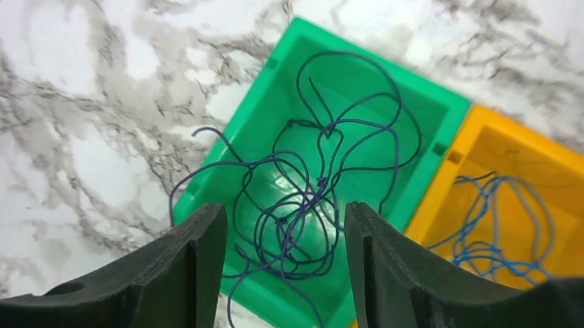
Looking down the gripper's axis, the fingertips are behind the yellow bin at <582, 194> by 50 mm.
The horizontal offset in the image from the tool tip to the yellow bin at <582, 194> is 169 mm right.
